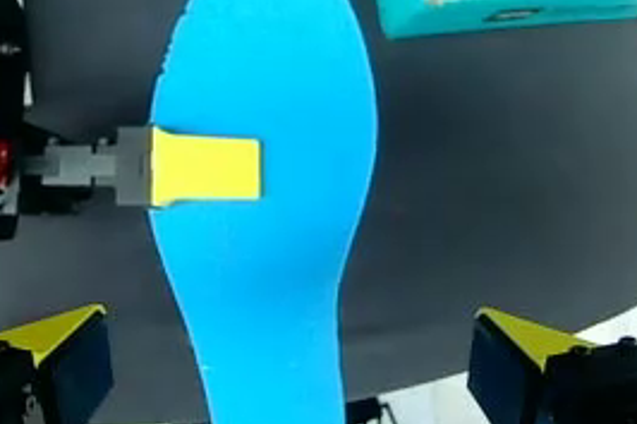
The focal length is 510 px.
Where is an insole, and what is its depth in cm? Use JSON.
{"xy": [267, 63], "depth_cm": 19.7}
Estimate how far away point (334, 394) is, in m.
0.195
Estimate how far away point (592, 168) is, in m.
0.565
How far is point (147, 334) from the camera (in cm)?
53.4
